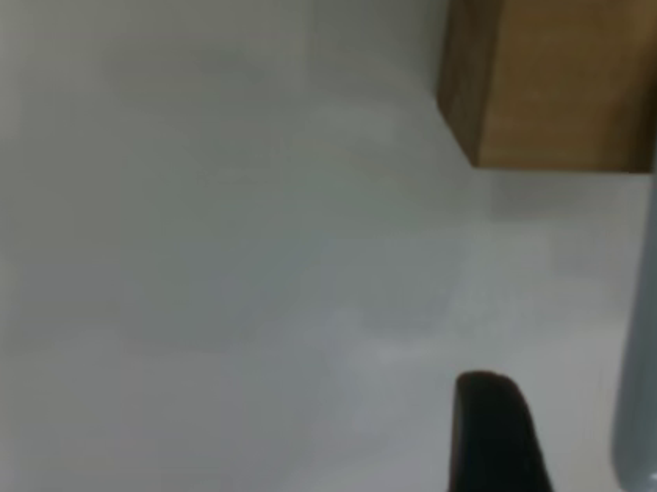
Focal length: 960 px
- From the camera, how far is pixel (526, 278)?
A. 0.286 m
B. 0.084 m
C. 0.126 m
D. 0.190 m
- D. 0.190 m
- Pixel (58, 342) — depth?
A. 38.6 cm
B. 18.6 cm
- B. 18.6 cm
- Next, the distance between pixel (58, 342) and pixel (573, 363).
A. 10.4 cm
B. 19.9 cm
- A. 10.4 cm
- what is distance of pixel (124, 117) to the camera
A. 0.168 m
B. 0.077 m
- A. 0.168 m
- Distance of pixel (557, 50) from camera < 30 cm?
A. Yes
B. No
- A. Yes
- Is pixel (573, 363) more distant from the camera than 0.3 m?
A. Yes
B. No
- B. No
